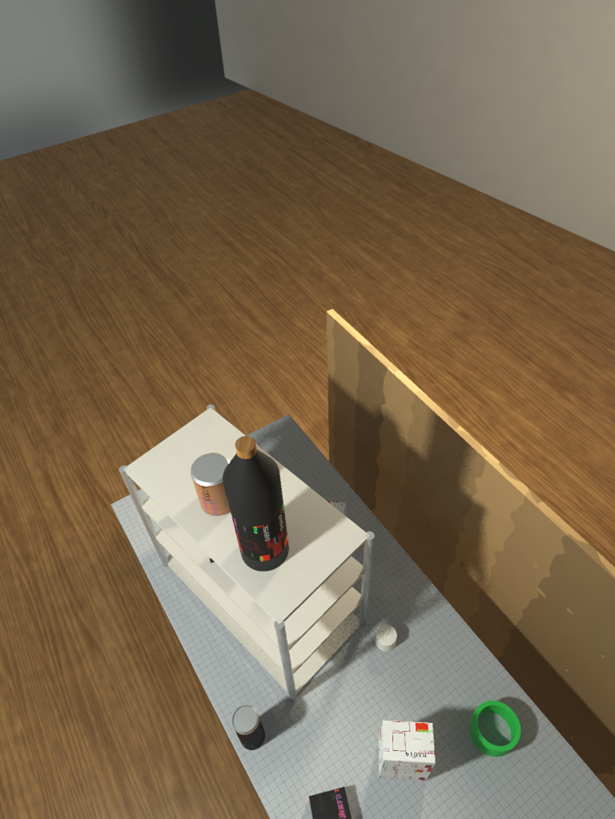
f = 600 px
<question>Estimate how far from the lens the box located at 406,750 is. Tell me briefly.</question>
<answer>1.10 m from the camera.</answer>
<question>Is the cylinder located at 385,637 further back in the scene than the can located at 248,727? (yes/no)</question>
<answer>Yes</answer>
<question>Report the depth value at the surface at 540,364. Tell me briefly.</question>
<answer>About 2.87 m from the camera.</answer>
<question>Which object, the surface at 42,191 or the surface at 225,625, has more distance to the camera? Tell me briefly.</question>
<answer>The more distant is the surface at 42,191.</answer>
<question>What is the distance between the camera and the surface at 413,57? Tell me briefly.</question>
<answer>Close to 3.79 m.</answer>
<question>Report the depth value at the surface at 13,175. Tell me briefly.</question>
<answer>Looks like 4.32 m.</answer>
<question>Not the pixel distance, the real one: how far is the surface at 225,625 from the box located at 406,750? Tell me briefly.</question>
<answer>It comes to 0.51 m.</answer>
